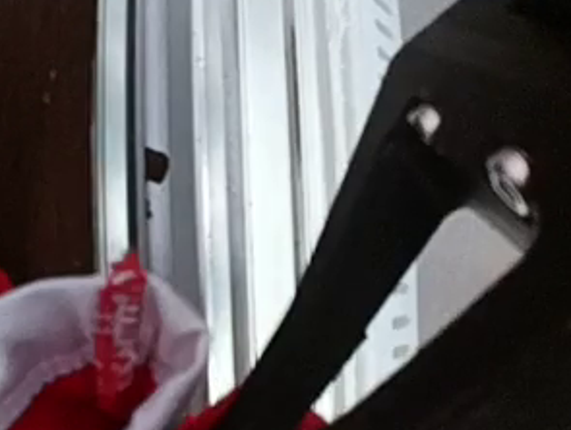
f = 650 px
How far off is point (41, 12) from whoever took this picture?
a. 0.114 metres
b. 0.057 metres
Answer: a
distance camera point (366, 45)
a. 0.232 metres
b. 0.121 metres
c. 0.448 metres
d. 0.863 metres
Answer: a
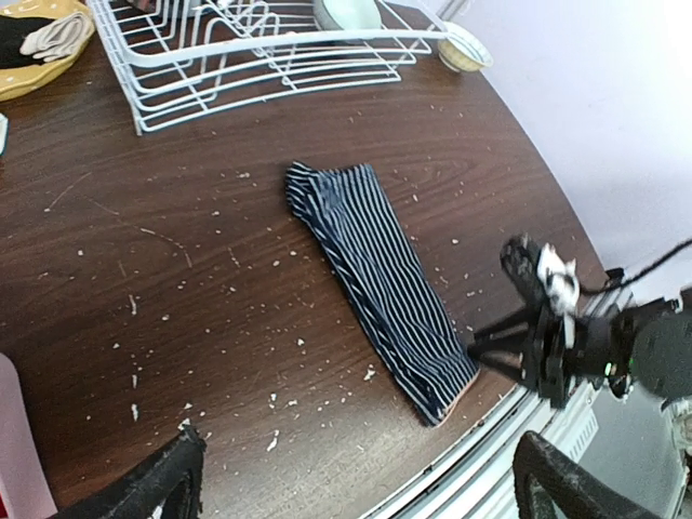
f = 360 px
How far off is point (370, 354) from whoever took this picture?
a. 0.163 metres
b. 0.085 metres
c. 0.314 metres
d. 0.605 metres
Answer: c
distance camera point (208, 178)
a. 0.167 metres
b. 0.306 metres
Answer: b
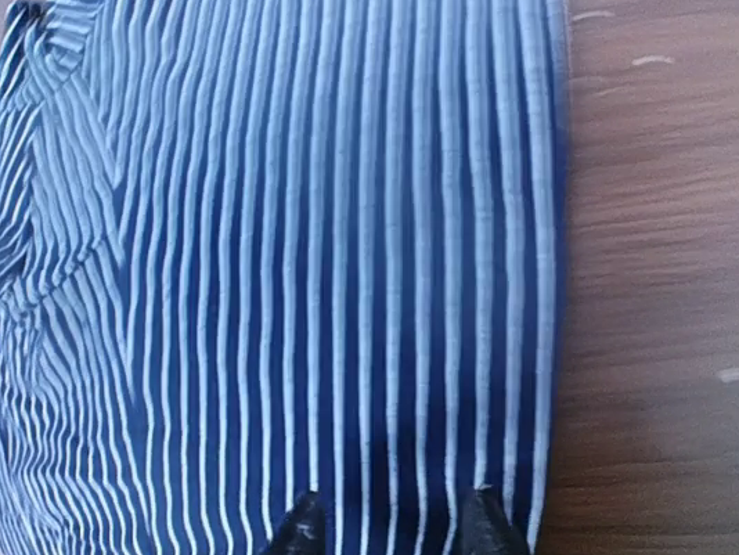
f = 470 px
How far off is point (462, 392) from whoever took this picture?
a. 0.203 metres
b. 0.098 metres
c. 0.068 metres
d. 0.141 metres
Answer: b
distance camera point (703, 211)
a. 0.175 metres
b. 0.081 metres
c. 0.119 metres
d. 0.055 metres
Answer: b
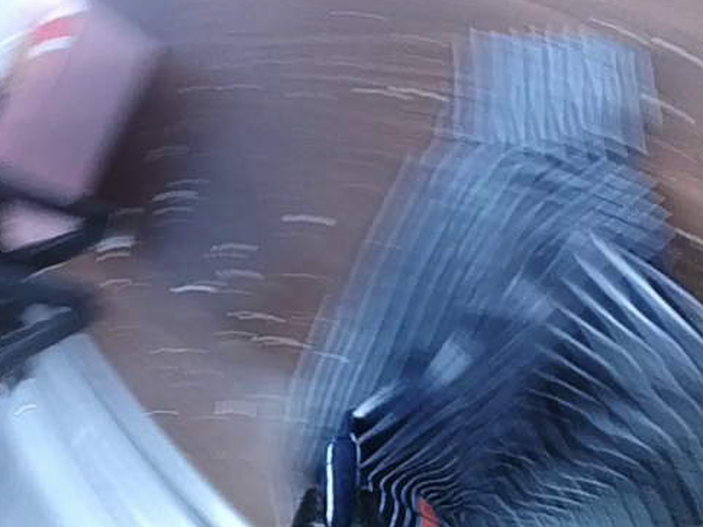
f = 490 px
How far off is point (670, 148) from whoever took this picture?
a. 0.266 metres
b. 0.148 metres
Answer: b
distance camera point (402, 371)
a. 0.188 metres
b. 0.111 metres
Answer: a
